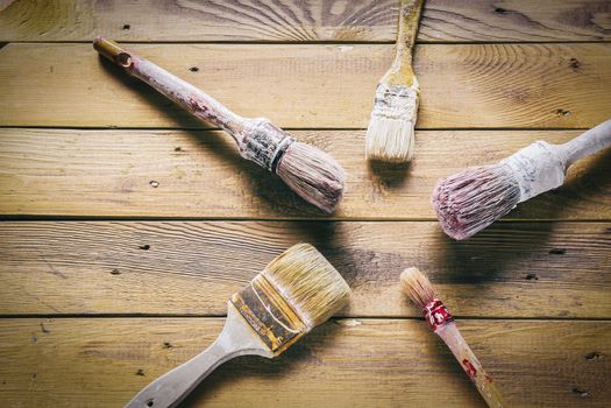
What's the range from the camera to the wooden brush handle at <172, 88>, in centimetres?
Roughly 77 centimetres.
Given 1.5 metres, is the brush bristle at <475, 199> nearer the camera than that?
Yes
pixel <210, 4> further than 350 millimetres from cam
Yes
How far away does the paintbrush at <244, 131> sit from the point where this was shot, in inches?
Approximately 29 inches.
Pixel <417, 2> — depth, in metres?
Looks like 0.79 metres.
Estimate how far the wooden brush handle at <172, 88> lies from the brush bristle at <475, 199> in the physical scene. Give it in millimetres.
It comes to 290 millimetres.
